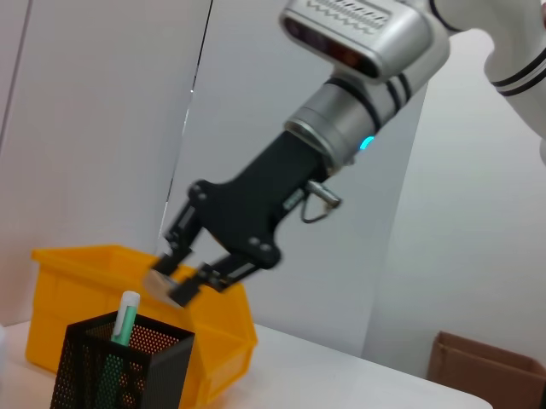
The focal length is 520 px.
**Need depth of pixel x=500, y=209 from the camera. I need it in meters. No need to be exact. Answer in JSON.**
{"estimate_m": 2.80}

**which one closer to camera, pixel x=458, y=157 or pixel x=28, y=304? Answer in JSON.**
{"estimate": "pixel x=28, y=304"}

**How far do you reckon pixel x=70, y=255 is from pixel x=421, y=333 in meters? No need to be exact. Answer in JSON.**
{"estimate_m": 2.66}

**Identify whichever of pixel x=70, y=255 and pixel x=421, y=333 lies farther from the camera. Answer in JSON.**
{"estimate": "pixel x=421, y=333"}

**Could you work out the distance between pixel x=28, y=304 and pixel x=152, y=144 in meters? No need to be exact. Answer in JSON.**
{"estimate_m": 0.33}

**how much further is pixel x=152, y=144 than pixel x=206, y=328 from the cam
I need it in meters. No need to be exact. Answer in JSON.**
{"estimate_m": 0.26}

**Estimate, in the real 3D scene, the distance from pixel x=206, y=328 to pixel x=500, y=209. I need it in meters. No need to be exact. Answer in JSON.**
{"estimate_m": 2.56}

